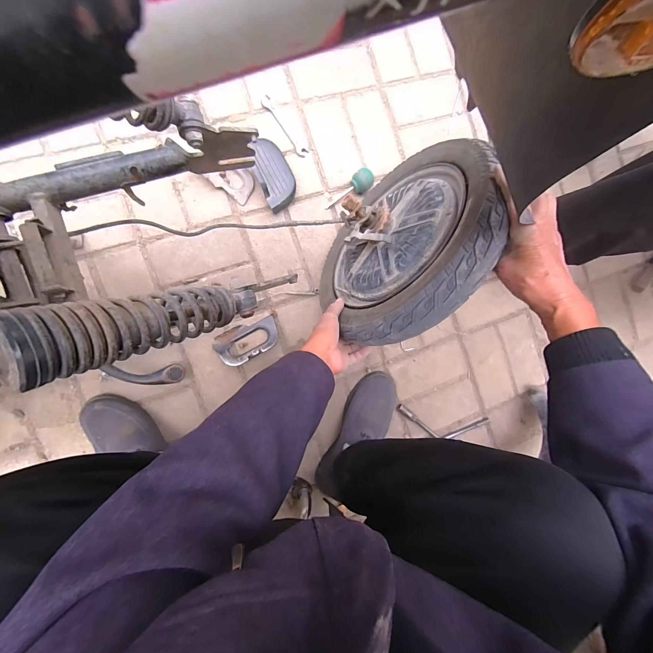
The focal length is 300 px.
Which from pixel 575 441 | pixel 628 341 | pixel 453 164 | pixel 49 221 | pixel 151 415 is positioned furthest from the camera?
pixel 628 341

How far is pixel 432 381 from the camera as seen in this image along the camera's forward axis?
27.90 inches

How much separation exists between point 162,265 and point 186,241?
70 millimetres

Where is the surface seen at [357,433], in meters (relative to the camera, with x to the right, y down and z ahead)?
(0.063, 0.217, 0.606)

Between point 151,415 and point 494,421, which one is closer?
point 151,415

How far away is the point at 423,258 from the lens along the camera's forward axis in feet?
1.37

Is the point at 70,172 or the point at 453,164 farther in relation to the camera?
the point at 453,164

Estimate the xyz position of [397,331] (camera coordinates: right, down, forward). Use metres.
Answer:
(0.097, 0.007, 0.409)

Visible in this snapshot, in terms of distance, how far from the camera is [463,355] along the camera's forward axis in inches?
28.65

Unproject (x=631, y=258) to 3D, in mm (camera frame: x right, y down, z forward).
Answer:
(788, -174, 777)

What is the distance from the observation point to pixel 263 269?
2.121 feet

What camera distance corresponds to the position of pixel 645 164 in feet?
1.37

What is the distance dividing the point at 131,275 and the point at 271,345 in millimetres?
312

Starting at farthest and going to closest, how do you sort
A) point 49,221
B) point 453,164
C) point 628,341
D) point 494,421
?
1. point 628,341
2. point 494,421
3. point 453,164
4. point 49,221

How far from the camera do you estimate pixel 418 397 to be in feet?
2.32

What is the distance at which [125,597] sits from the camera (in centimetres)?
17.4

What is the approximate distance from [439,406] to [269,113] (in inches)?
30.12

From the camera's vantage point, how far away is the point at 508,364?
28.96 inches

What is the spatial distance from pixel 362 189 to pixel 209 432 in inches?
22.88

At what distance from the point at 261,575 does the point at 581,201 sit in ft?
2.14

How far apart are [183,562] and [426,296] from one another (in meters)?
0.34

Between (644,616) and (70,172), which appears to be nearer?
(644,616)

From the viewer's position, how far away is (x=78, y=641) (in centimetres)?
15.2
